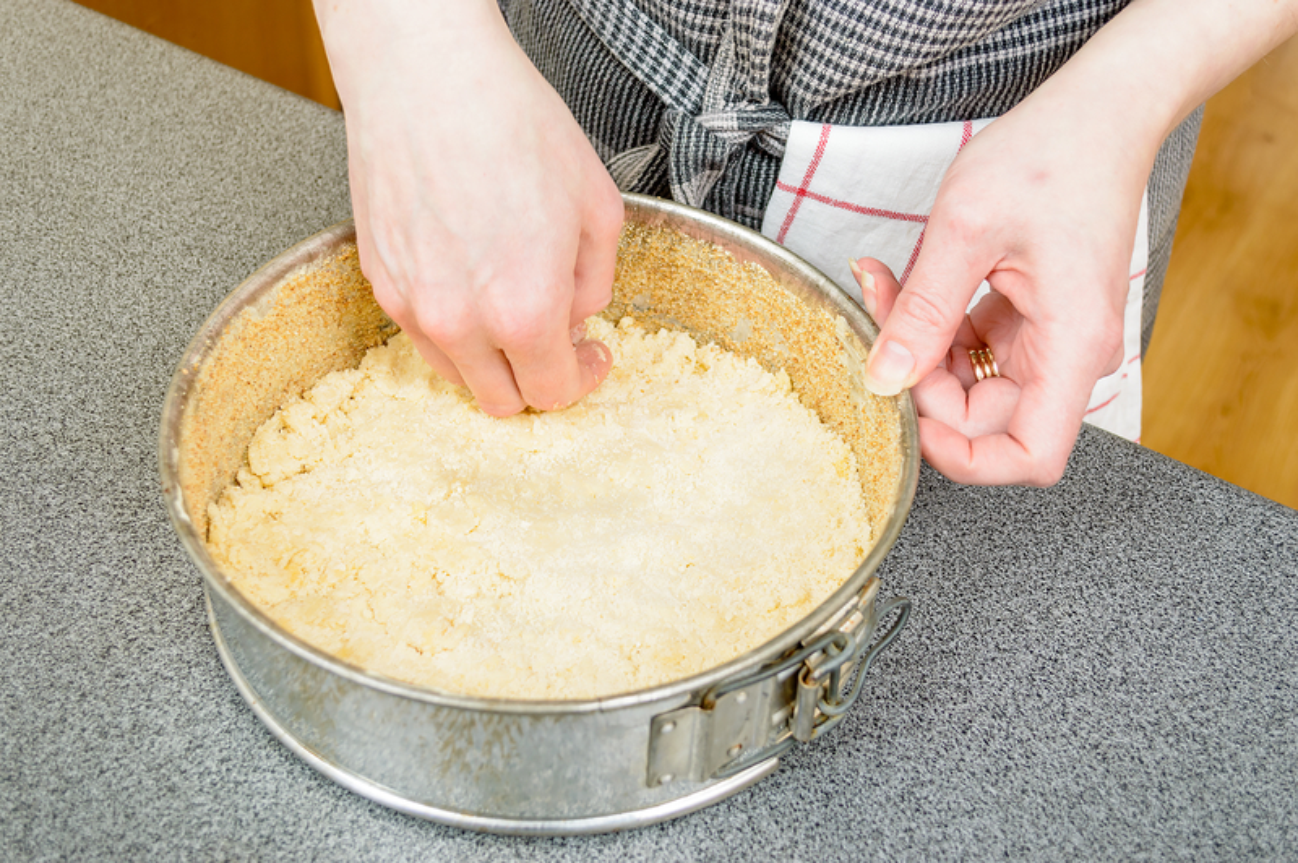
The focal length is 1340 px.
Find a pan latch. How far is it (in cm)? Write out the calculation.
Position in the image: (773, 699)
Edge pixels: (646, 781), (909, 615)
Span in the image = √((909 − 646)² + (781 − 615)²) = 311 px
Actual span ≈ 9.2 cm
Depth = focal length × actual span / span in the image = 1340 × 9.2 / 311 = 39.6 cm
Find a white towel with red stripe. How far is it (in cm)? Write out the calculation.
Position in the image: (894, 214)
Edge pixels: (787, 150), (1138, 357)
Span in the image = √((1138 − 787)² + (357 − 150)²) = 407 px
Actual span ≈ 16.5 cm
Depth = focal length × actual span / span in the image = 1340 × 16.5 / 407 = 54.3 cm
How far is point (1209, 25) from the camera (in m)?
0.480
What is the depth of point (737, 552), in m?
0.487
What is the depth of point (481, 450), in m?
0.519
